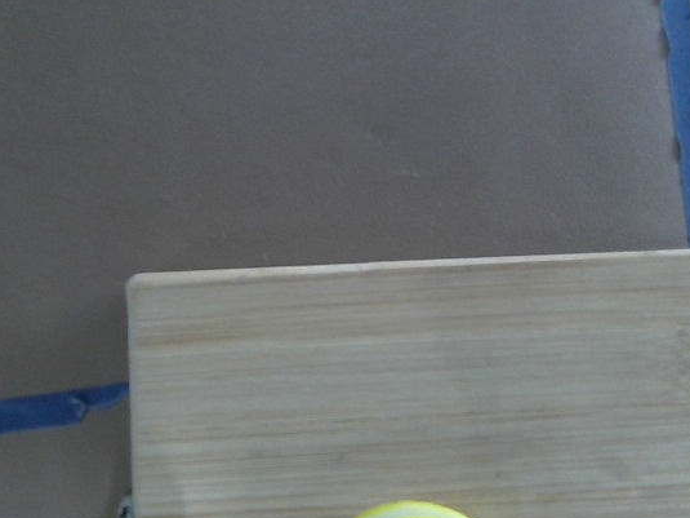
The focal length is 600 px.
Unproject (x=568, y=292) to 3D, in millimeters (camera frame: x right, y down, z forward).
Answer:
(61, 9, 164)

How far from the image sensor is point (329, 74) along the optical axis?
0.18m

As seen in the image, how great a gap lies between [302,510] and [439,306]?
66 mm

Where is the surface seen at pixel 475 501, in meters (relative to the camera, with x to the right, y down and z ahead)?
(0.035, 0.065, 0.160)

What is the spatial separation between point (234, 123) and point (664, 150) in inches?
5.19

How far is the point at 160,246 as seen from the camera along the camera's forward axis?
0.18m

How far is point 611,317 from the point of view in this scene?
0.16 metres

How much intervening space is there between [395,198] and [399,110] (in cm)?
2.7

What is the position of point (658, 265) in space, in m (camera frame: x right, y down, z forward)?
(0.086, 0.002, 0.166)

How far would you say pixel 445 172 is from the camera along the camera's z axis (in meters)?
0.18

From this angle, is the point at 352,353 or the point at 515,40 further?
the point at 515,40

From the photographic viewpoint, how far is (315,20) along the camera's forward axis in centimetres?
18.3

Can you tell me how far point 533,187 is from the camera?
0.603 ft

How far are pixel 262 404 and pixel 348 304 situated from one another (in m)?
0.04

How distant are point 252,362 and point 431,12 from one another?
0.12 meters

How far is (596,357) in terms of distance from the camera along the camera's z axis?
0.16 metres

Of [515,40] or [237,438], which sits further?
[515,40]

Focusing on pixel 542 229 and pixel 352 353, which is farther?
pixel 542 229

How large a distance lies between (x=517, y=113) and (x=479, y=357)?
7.6 centimetres

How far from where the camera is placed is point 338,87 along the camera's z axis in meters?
0.18

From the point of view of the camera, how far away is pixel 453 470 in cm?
16.0
